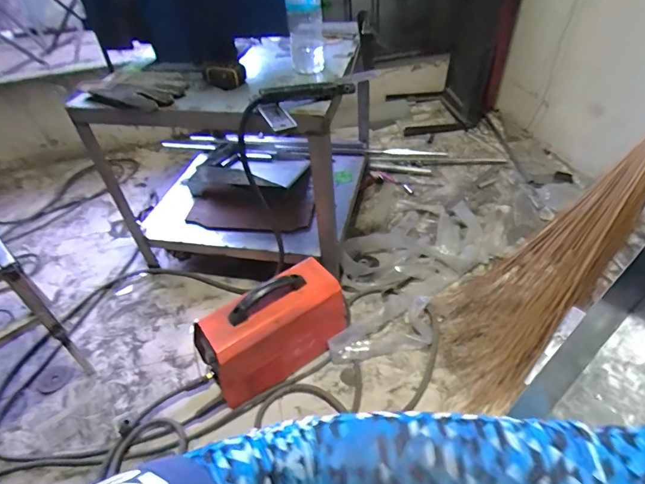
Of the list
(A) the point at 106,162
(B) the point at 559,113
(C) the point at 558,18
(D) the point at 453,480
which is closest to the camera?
(D) the point at 453,480

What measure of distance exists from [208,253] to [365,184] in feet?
2.08

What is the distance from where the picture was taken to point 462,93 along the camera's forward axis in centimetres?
179.3

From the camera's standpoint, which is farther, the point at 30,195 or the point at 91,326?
the point at 30,195

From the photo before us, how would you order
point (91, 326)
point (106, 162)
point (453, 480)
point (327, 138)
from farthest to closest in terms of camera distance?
point (106, 162), point (91, 326), point (327, 138), point (453, 480)

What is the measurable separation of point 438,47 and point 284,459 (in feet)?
6.66

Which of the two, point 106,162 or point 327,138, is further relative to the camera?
point 106,162

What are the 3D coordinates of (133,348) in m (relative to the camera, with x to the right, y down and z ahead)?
(-0.502, 0.282, 1.082)

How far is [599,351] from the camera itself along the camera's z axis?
363mm

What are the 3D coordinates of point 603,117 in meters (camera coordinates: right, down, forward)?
(0.901, -0.398, 1.305)

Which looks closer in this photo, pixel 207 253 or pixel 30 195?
pixel 207 253

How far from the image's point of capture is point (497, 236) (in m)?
1.28

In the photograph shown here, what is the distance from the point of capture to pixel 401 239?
1.24 meters

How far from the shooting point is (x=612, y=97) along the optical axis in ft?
4.15

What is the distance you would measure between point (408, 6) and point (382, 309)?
1.42 metres

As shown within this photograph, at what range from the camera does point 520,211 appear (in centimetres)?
133.6

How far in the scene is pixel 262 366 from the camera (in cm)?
91.0

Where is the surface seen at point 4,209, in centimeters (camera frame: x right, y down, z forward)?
(-123.3, -12.7, 158.4)

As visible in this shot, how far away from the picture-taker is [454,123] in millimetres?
1756

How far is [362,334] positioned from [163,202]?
76.2 cm

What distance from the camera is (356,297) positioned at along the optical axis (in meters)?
1.13

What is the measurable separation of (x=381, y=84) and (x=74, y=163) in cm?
135.6

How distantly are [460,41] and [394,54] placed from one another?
11.07 inches
